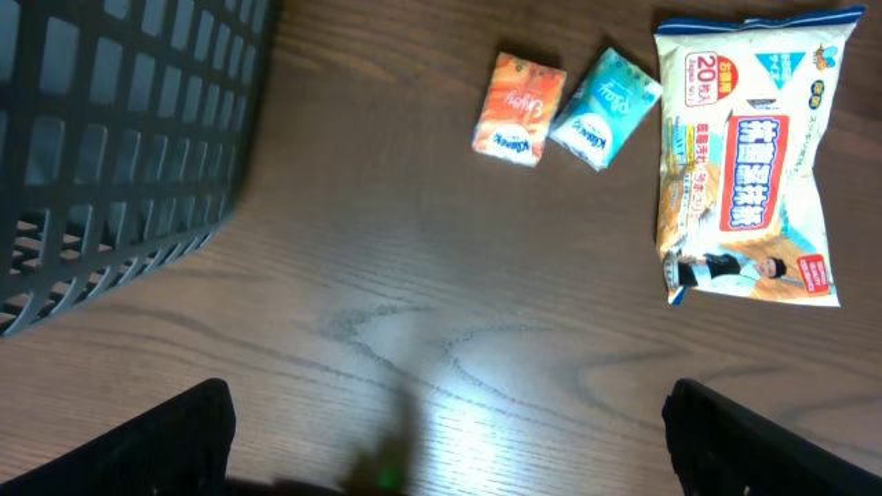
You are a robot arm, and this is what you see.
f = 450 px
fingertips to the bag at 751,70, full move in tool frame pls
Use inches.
Should be 8.5 inches to the right, 1.9 inches up and 10.5 inches forward.
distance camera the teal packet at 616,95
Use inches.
Estimated at 12.8 inches.
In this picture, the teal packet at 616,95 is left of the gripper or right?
Confirmed: right.
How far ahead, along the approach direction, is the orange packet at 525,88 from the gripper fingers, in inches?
10.9 inches in the pointing direction.
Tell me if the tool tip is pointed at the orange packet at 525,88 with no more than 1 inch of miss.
no
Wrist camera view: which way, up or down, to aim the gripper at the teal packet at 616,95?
Head up to aim at the teal packet at 616,95.
